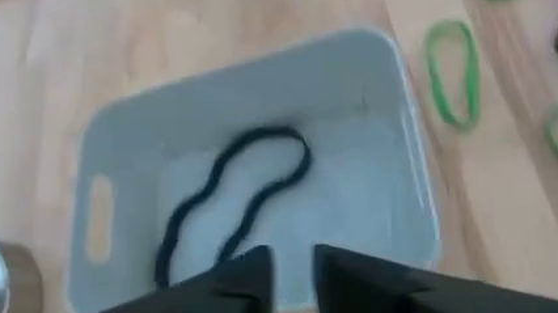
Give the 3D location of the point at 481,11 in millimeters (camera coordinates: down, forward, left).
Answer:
(-96, 299, -134)

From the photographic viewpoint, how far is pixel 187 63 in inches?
14.53

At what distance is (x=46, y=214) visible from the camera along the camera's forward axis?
35.9 centimetres

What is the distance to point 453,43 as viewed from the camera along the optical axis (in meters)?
0.296

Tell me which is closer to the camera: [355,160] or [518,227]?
[518,227]

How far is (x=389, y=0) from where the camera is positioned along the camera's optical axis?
12.82 inches

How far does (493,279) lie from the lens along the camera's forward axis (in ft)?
0.769

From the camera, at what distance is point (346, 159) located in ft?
0.931

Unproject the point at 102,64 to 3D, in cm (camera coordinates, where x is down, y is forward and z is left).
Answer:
(-8.9, 40.6, 17.2)

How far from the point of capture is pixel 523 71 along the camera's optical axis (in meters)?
0.274

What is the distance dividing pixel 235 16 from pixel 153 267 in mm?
221

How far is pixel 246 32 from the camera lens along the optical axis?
14.21 inches

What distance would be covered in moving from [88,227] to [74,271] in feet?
0.127

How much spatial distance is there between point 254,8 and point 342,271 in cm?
32.4

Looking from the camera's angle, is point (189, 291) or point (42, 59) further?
point (42, 59)

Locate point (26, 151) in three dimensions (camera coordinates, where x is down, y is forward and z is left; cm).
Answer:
(-0.5, 39.8, 24.7)

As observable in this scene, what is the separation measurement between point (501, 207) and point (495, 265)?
33mm

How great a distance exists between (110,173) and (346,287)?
23.5cm

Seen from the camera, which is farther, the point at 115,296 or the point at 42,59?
the point at 42,59

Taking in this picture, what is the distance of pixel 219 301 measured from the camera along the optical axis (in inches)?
2.45

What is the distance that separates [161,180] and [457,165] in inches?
8.06

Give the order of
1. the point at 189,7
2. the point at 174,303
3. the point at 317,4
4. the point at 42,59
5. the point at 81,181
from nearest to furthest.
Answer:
1. the point at 174,303
2. the point at 81,181
3. the point at 317,4
4. the point at 189,7
5. the point at 42,59

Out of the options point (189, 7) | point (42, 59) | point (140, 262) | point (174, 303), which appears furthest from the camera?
point (42, 59)
